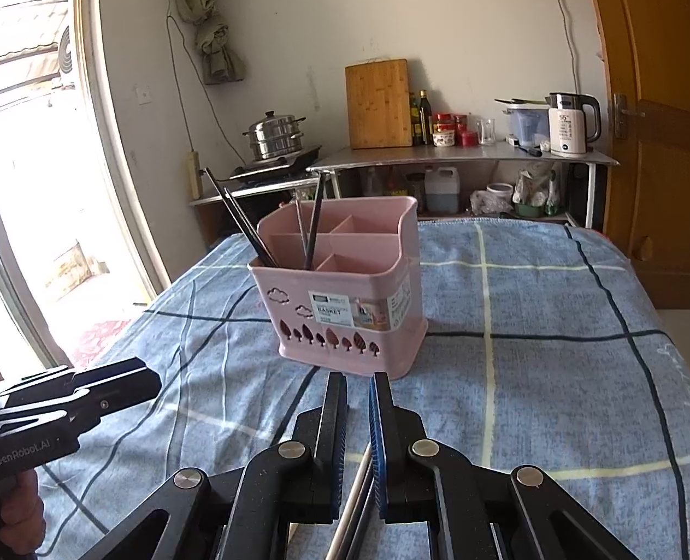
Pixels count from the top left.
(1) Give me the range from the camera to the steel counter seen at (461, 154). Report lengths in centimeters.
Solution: Around 115.4 cm
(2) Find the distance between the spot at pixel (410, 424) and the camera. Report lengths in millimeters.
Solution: Around 90 mm
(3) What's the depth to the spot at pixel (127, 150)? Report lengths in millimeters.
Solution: Around 1126 mm
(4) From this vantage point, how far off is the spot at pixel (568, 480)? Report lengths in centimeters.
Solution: Around 16.2 cm
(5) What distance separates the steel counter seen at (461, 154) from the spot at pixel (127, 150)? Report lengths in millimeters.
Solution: Around 1354 mm
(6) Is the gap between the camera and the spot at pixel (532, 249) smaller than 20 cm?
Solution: No
